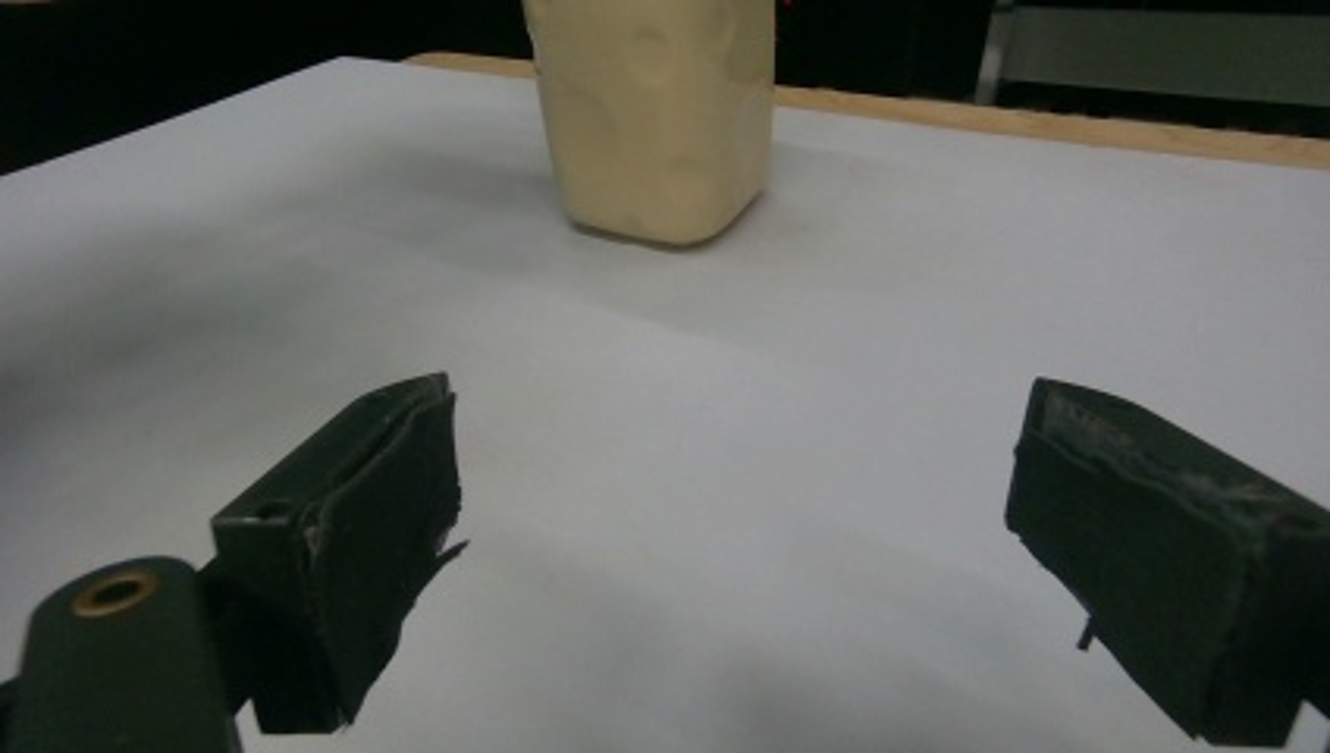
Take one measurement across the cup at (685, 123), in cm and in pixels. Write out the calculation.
Physical size ≈ 9.8 cm
Opposite edges: (544, 123), (770, 123)
Size in pixels = 770 - 544 = 226 px
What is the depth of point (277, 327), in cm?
27.9
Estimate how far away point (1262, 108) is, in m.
1.336
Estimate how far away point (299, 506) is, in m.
0.061
